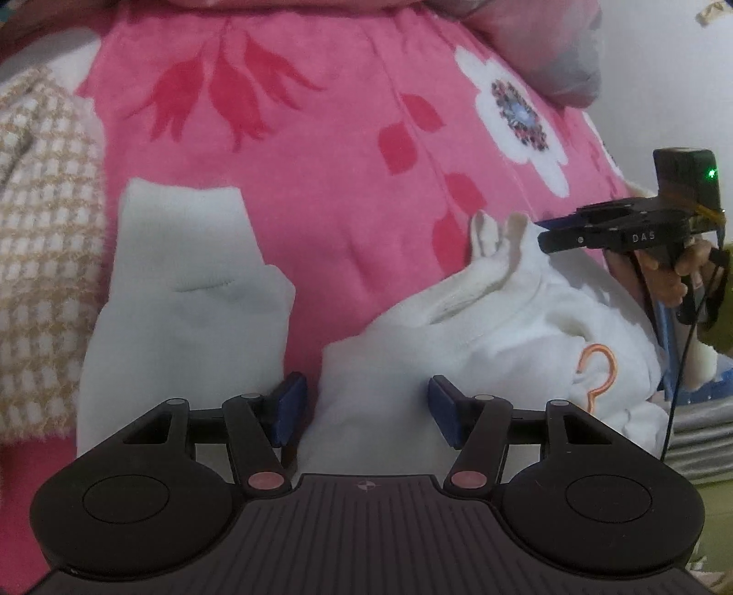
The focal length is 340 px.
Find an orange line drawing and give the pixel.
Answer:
(612, 368)

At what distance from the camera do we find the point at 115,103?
0.13 m

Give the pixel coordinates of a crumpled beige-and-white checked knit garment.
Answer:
(41,275)

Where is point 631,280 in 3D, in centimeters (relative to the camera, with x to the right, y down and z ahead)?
(37.7, -3.3, 39.4)

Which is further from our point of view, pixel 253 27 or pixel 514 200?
pixel 514 200

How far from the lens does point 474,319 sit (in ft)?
0.56

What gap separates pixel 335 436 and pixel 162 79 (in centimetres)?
23.1

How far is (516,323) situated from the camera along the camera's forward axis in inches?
7.08

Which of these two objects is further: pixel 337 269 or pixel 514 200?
pixel 514 200

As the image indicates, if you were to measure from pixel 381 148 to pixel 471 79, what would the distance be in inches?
9.02

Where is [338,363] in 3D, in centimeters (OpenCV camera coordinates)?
(-1.5, 2.6, 14.6)

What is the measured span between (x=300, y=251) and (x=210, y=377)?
0.272ft

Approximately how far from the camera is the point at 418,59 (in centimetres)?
29.4

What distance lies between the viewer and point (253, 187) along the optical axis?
0.564ft

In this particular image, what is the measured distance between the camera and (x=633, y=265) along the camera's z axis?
0.39 metres

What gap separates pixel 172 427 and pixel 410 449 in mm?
100

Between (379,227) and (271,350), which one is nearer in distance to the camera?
(271,350)

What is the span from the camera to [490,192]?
294mm

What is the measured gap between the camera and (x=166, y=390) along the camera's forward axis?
0.356 feet

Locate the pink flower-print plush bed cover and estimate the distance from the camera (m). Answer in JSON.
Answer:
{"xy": [330, 151], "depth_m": 0.207}
